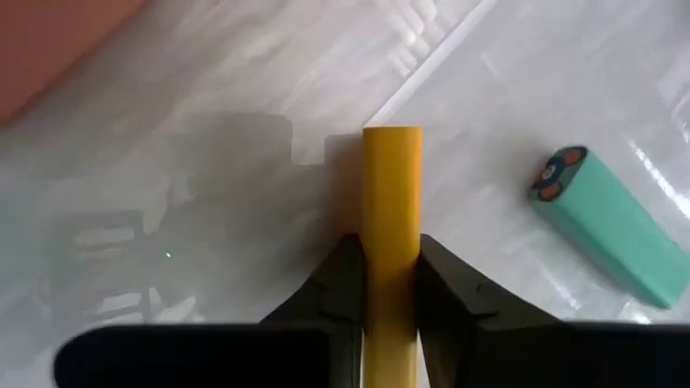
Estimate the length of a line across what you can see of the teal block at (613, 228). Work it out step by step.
Physical size ≈ 2.7 cm
Edges: (588, 257), (638, 202)
Size in the image = √((638 - 588)² + (257 - 202)²) = 74 px
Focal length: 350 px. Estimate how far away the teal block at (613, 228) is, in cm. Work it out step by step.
Depth = focal length · physical size / size in the image = 350 · 2.7 / 74 = 12.8 cm
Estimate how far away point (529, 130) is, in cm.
13.0
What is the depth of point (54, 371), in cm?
3.6
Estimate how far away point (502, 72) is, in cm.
12.4
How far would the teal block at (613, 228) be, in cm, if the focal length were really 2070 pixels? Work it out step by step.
Depth = focal length · physical size / size in the image = 2070 · 2.7 / 74 = 75.5 cm
